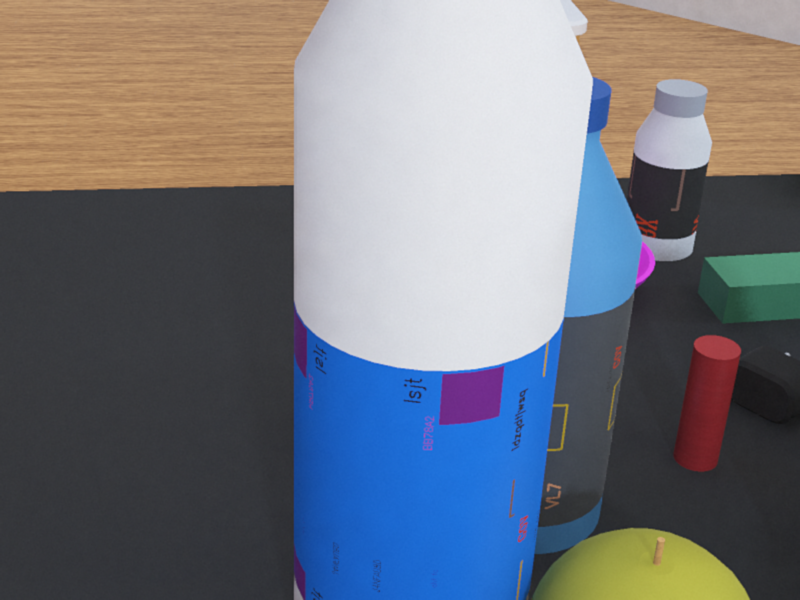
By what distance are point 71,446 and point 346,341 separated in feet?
0.846

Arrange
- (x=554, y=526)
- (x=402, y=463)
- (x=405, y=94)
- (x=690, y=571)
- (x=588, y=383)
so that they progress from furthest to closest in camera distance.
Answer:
(x=554, y=526)
(x=588, y=383)
(x=690, y=571)
(x=402, y=463)
(x=405, y=94)

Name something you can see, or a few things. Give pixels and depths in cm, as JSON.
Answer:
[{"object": "cylinder", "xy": [706, 402], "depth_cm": 56.6}]

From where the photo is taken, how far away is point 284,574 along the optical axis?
51.2 centimetres

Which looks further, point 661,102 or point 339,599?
point 661,102

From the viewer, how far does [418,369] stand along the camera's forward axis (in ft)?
1.203

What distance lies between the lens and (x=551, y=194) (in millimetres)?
353

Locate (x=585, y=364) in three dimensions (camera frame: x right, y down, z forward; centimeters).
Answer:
(7.3, 2.5, 48.5)

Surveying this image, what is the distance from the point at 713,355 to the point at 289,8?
3385 mm

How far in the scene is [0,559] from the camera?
1.683ft

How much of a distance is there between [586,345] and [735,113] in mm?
2832

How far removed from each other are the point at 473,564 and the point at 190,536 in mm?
167

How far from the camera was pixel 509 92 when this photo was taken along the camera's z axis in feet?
1.086

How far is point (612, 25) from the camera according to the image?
3.769m

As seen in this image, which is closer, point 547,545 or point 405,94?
point 405,94

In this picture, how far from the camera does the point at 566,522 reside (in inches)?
20.67

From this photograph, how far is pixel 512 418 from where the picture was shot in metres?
0.386

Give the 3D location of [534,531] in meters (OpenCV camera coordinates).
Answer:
(0.047, 0.081, 0.433)
